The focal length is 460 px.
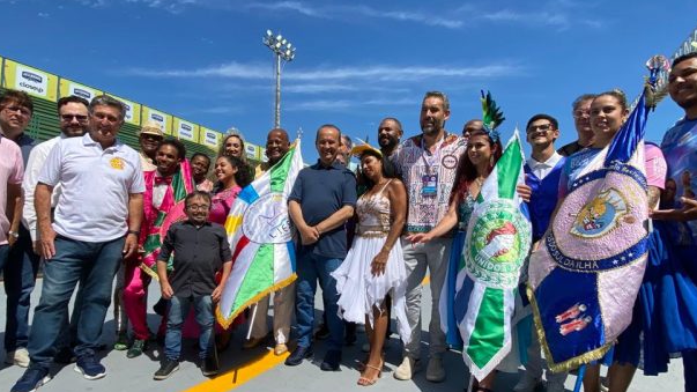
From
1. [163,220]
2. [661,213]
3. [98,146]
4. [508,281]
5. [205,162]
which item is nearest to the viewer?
[661,213]

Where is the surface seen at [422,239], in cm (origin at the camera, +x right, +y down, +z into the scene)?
(53, 32, 330)

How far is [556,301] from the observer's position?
2456mm

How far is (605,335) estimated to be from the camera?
2.28 metres

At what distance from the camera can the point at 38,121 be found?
706 inches

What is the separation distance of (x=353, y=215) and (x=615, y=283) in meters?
2.00

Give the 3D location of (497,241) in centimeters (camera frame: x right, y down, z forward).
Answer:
(93, 28, 286)

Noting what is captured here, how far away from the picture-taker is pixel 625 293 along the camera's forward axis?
89.5 inches

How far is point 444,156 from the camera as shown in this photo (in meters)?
3.59

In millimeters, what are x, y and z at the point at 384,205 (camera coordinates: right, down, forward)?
(270, 72, 3457)

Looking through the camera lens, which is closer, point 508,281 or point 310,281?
point 508,281

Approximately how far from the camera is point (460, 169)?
11.1 ft

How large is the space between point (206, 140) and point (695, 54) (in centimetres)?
2775

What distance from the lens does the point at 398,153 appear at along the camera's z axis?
3.91 meters

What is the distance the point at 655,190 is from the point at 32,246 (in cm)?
422

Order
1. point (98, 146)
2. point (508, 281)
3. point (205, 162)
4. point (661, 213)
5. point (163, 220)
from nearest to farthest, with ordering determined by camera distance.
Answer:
1. point (661, 213)
2. point (508, 281)
3. point (98, 146)
4. point (163, 220)
5. point (205, 162)

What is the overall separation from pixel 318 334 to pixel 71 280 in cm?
218

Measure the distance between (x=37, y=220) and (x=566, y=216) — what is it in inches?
134

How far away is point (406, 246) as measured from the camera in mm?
3484

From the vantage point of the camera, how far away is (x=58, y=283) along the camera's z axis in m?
3.08

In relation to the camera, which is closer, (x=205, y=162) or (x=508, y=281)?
(x=508, y=281)

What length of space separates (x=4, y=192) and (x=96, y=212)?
1.82 ft

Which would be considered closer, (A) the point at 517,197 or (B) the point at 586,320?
(B) the point at 586,320
